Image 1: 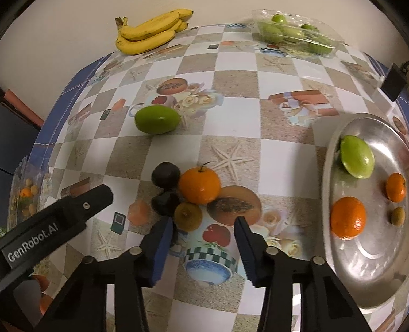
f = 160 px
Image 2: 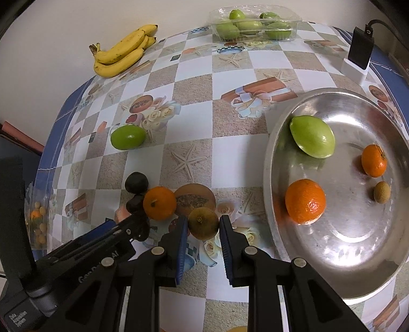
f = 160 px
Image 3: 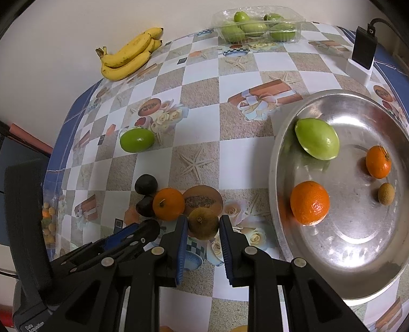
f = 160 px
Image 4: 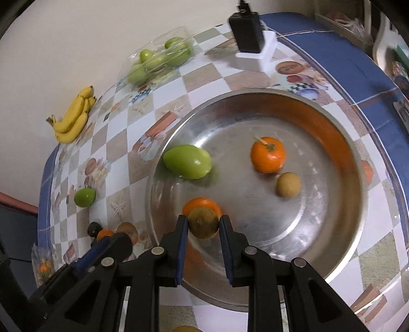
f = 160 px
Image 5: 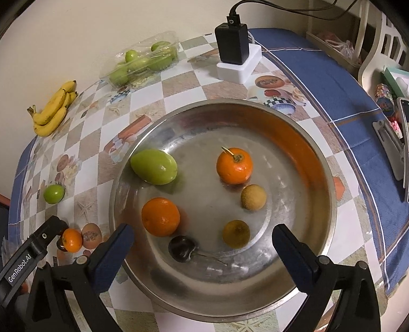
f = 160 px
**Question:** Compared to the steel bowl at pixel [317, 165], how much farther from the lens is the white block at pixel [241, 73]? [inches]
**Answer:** 3.4 in

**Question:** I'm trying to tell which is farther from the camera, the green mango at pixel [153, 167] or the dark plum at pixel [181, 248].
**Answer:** the green mango

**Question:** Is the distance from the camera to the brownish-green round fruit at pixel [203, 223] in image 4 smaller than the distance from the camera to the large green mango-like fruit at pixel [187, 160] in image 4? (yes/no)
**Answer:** yes

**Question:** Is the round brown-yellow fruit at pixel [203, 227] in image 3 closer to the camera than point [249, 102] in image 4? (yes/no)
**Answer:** yes

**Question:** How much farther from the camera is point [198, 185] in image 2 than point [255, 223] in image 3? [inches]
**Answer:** 1.1 in

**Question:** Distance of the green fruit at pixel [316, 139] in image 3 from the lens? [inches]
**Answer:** 5.1 in

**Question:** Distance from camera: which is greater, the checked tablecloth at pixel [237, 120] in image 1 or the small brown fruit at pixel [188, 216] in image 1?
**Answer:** the checked tablecloth

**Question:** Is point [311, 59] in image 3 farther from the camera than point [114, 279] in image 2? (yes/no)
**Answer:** yes

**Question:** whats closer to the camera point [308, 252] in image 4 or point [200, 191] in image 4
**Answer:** point [308, 252] in image 4

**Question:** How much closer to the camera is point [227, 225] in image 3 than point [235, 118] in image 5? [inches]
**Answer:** 3.6 in

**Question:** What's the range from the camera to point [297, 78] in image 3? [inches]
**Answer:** 7.7 in

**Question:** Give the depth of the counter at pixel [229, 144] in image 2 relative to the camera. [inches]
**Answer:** 7.4 in

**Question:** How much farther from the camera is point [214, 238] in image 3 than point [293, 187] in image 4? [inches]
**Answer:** 1.0 in

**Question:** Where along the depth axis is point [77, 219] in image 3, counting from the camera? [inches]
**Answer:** 10.1 in

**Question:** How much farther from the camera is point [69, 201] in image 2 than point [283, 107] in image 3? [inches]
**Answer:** 2.6 in

